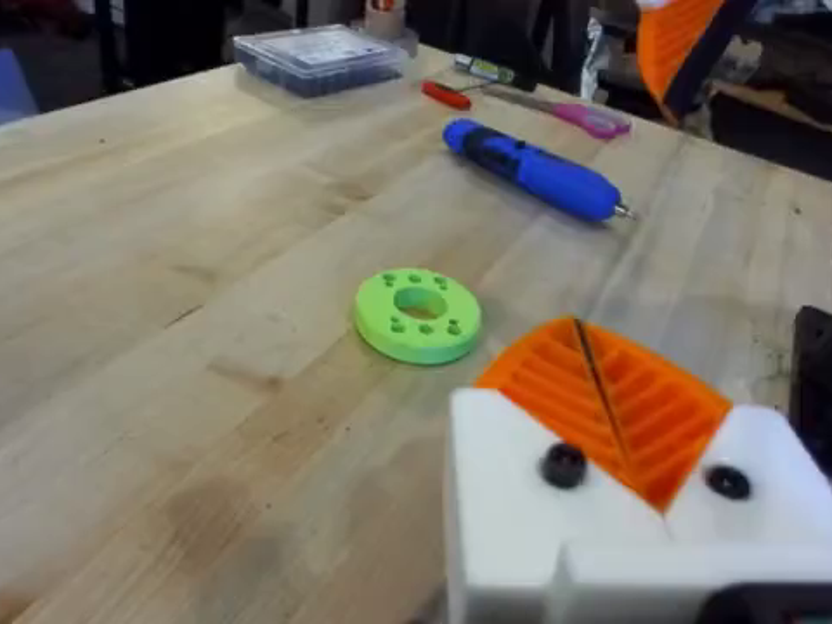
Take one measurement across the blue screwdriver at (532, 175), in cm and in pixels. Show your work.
Physical span: about 4.4 cm
Opposite edges: (525, 191), (545, 151)
Span in pixels = sqrt((545 - 525)^2 + (191 - 151)^2) = 45 px
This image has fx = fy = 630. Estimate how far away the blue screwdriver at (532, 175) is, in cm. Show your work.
Distance from the camera = focal length * physical span / span in pixels = 630 * 4.4 / 45 = 61.6 cm
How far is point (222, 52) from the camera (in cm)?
254.6
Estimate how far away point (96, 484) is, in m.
0.310
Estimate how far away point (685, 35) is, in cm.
26.6
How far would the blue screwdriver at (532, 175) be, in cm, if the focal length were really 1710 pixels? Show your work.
Distance from the camera = focal length * physical span / span in pixels = 1710 * 4.4 / 45 = 167.2 cm
